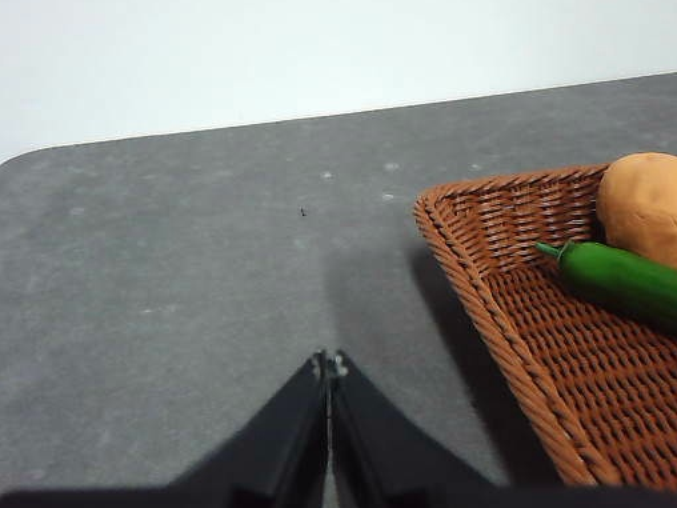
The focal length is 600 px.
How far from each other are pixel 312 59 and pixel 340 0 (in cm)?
7.5

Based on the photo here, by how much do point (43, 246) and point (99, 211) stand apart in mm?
71

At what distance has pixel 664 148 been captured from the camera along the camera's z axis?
1.931 ft

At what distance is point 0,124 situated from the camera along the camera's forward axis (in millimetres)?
728

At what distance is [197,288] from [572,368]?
0.252 metres

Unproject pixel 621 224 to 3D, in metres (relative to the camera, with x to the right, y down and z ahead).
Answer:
(0.164, -0.017, 0.355)

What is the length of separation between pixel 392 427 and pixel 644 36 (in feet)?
2.811

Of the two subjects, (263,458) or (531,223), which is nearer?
(263,458)

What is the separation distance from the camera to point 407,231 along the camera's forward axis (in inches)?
19.01

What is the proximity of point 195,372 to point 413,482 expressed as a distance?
288 mm

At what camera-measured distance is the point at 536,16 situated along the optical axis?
2.495 ft

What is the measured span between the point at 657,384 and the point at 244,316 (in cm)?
23.8

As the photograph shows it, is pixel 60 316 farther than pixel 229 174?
No

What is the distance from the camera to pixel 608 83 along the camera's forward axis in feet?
2.616

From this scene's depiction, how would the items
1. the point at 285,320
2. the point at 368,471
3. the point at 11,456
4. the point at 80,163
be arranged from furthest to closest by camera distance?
the point at 80,163 > the point at 285,320 > the point at 11,456 > the point at 368,471

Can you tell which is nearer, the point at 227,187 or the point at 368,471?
the point at 368,471

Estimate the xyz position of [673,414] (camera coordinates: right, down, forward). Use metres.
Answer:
(0.152, 0.072, 0.279)

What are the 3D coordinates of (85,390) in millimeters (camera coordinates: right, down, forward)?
(-143, 77, 343)

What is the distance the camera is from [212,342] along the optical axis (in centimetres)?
37.3

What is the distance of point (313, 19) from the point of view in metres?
0.723

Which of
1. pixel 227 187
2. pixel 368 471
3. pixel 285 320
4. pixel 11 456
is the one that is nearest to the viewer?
pixel 368 471

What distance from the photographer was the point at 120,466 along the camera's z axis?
11.51 inches

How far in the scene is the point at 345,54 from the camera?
2.454ft
